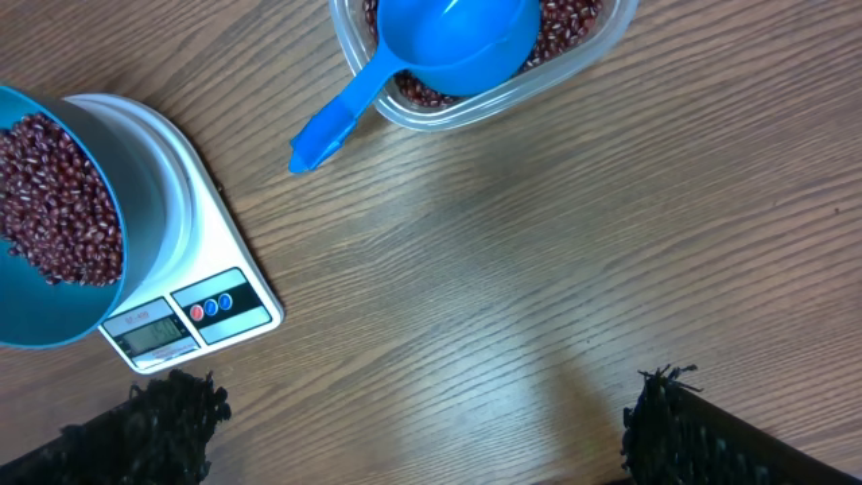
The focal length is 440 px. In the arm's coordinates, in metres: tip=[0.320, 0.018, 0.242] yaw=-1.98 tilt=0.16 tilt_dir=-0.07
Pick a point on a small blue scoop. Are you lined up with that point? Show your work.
Small blue scoop: pixel (462, 41)
Where the gripper would land: (447, 196)
Error right in the image ≈ 0.009 m
Error up in the image ≈ 0.099 m
Image right, in the arm's axes = (cos(yaw), sin(yaw)) = (cos(-1.98), sin(-1.98)) = (-0.398, -0.917)
Image up, in the arm's axes = (-sin(yaw), cos(yaw)) = (0.917, -0.398)
Move = error right * image right + error up * image up = 0.009 * (-0.398, -0.917) + 0.099 * (0.917, -0.398) = (0.087, -0.048) m
Goal = tip + move = (0.320, 0.018) + (0.087, -0.048) = (0.407, -0.030) m
Distance to move = sqrt(0.087^2 + (-0.048)^2) = 0.099 m
Lined up (within 0.02 m)? 0.099 >= 0.02, so no
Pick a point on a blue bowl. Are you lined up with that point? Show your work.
Blue bowl: pixel (49, 314)
Where the gripper would land: (447, 196)
Error right in the image ≈ -0.275 m
Error up in the image ≈ -0.074 m
Image right, in the arm's axes = (cos(yaw), sin(yaw)) = (cos(-1.98), sin(-1.98)) = (-0.398, -0.917)
Image up, in the arm's axes = (-sin(yaw), cos(yaw)) = (0.917, -0.398)
Move = error right * image right + error up * image up = -0.275 * (-0.398, -0.917) + (-0.074) * (0.917, -0.398) = (0.042, 0.282) m
Goal = tip + move = (0.320, 0.018) + (0.042, 0.282) = (0.362, 0.300) m
Distance to move = sqrt(0.042^2 + 0.282^2) = 0.285 m
Lined up (within 0.02 m)? 0.285 >= 0.02, so no
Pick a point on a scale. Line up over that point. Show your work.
Scale: pixel (202, 305)
Where the gripper would land: (447, 196)
Error right in the image ≈ -0.198 m
Error up in the image ≈ -0.089 m
Image right, in the arm's axes = (cos(yaw), sin(yaw)) = (cos(-1.98), sin(-1.98)) = (-0.398, -0.917)
Image up, in the arm's axes = (-sin(yaw), cos(yaw)) = (0.917, -0.398)
Move = error right * image right + error up * image up = -0.198 * (-0.398, -0.917) + (-0.089) * (0.917, -0.398) = (-0.003, 0.217) m
Goal = tip + move = (0.320, 0.018) + (-0.003, 0.217) = (0.317, 0.235) m
Distance to move = sqrt((-0.003)^2 + 0.217^2) = 0.217 m
Lined up to begin with (within 0.02 m)? 0.217 >= 0.02, so no
